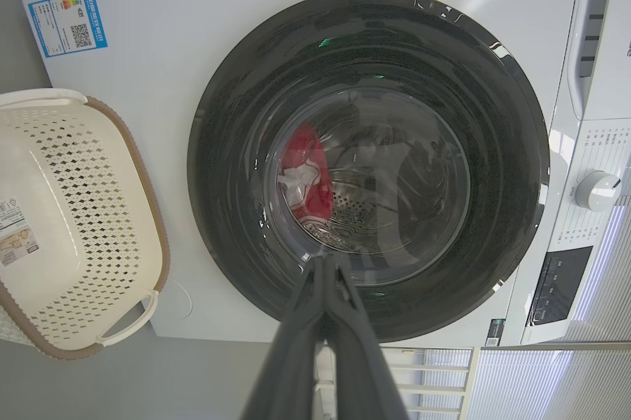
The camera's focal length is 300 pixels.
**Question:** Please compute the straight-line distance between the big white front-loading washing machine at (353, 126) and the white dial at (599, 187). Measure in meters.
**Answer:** ~0.330 m

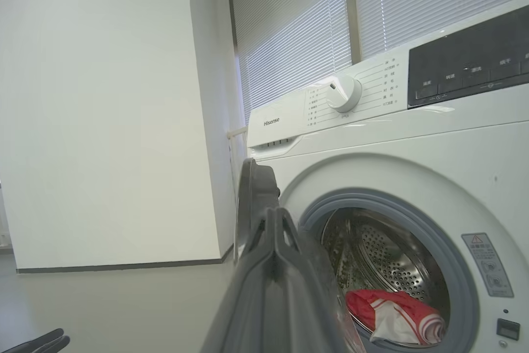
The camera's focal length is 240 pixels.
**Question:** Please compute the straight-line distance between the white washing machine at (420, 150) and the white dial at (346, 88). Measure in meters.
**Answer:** ~0.144 m

